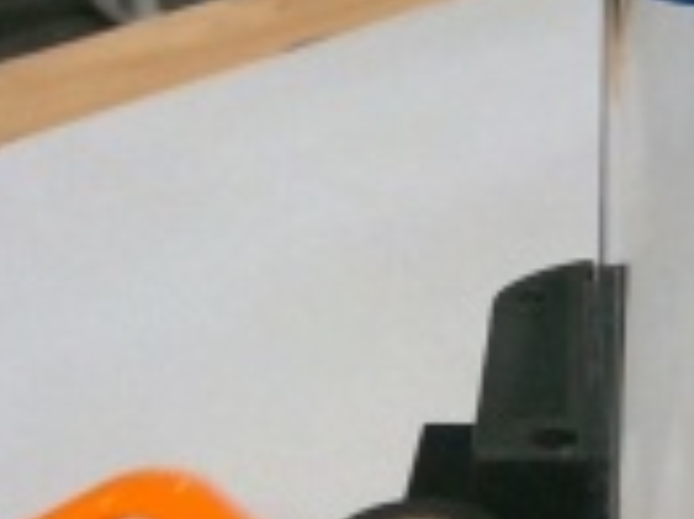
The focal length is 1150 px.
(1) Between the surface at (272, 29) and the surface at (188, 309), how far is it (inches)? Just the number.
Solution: 8.8
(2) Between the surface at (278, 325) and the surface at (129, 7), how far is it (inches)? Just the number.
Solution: 64.3
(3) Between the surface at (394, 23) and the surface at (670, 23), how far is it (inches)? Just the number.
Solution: 16.6
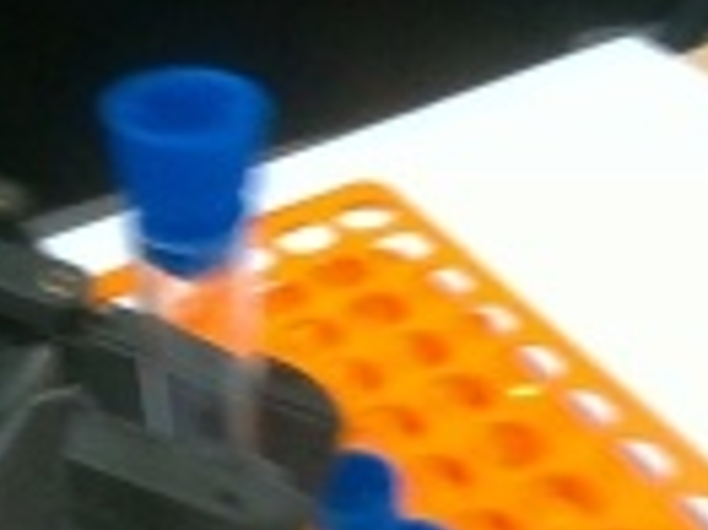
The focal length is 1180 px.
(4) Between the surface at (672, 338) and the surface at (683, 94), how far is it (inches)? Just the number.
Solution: 6.7
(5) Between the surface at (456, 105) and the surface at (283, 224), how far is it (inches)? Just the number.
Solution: 6.8
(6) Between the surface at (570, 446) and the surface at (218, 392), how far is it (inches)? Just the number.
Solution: 6.4
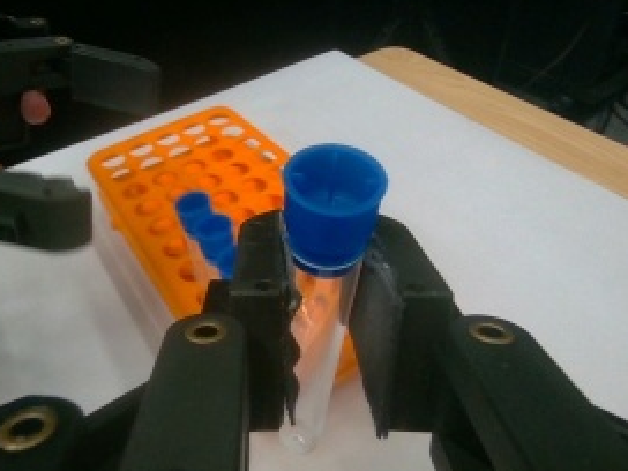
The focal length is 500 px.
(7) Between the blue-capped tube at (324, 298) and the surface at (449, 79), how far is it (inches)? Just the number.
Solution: 21.2
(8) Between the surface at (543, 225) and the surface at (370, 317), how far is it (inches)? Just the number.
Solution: 12.8
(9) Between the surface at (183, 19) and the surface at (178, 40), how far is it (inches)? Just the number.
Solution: 1.8
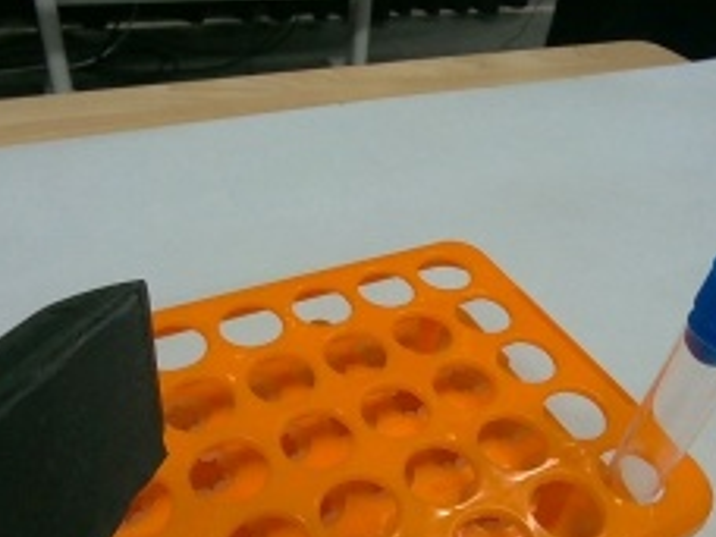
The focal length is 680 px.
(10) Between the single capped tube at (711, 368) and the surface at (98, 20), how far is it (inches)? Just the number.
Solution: 84.7
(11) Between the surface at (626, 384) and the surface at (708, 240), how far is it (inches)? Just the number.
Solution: 5.3
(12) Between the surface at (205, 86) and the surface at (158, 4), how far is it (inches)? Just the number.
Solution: 69.0
